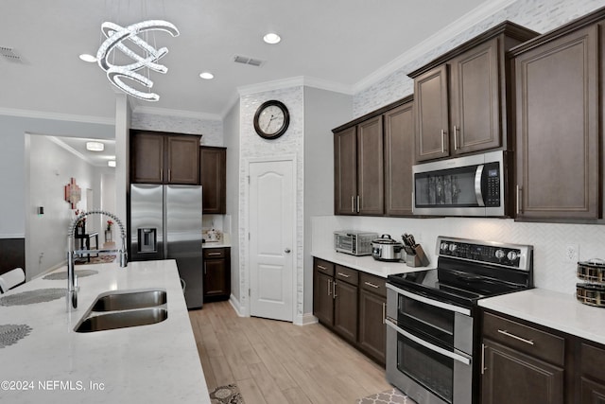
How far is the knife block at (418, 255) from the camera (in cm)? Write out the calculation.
Edges: (406, 261), (429, 261)
True span ≈ 21.8 cm
Span in pixels = 429 - 406 = 23 px
Focal length ≈ 320 px
Depth = focal length × true span / span in pixels = 320 × 21.8 / 23 = 303.3 cm
